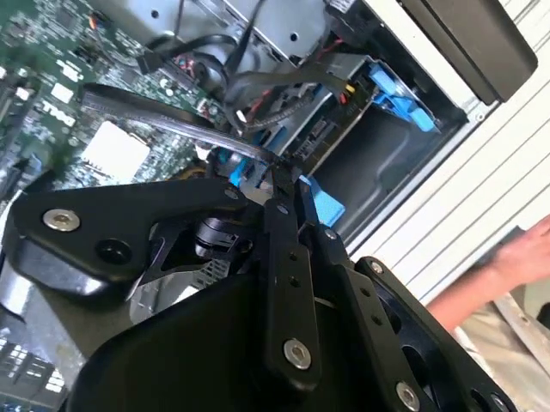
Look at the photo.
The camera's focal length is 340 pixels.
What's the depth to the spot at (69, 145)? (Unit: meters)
about 0.304 m

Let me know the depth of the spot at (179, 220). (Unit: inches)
about 3.6 in

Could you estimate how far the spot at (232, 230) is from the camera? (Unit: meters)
about 0.107 m

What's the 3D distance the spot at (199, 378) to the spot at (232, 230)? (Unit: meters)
about 0.053 m

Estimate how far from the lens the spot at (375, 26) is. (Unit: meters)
about 0.182 m

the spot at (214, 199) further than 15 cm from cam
nope

